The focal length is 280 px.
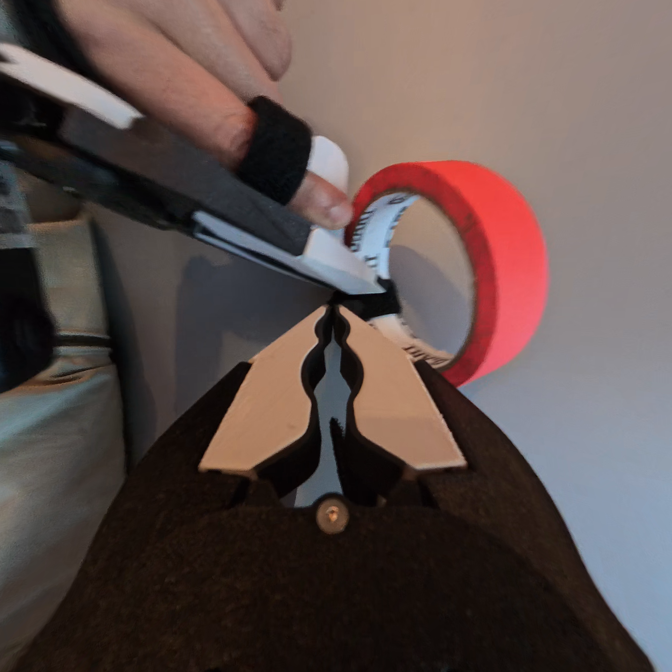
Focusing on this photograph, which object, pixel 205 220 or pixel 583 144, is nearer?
pixel 205 220

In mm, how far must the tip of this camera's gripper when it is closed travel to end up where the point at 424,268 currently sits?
66

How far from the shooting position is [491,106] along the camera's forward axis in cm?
16.3

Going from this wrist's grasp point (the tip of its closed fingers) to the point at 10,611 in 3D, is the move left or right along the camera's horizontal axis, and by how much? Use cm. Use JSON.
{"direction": "left", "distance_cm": 18.1}

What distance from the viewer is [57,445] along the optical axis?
7.16 inches

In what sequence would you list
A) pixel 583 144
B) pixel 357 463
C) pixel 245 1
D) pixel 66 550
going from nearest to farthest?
pixel 357 463
pixel 245 1
pixel 583 144
pixel 66 550

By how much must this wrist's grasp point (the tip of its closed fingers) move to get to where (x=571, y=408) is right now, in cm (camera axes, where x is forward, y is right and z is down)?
(0.3, 13.1, 5.5)

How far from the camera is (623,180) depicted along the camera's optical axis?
148 mm

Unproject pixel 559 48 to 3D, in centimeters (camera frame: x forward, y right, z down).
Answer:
(15.4, 12.2, -15.7)

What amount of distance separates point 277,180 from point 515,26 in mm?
181

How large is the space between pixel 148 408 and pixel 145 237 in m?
0.140

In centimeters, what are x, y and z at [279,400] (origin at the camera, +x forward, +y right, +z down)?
(8.0, -1.6, 1.8)

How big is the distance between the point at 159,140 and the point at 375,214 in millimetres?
86

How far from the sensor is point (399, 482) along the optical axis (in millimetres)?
64

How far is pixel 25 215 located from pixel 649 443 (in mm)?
313

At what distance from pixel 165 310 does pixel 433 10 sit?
0.268m

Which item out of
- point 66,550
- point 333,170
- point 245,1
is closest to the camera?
point 245,1

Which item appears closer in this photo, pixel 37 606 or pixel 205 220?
pixel 205 220

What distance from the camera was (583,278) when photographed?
0.153 metres

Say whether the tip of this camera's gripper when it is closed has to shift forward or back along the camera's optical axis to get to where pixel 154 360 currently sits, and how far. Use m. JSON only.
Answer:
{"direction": "forward", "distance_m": 0.077}

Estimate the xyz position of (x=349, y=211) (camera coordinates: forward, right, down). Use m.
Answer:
(0.124, 0.006, -0.055)

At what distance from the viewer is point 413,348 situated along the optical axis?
0.154 meters

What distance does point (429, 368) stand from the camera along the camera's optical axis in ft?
0.302

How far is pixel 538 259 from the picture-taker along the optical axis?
0.093 m

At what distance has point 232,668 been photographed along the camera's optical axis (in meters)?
0.036

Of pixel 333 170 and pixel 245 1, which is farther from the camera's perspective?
pixel 333 170

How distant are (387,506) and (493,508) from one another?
0.022m
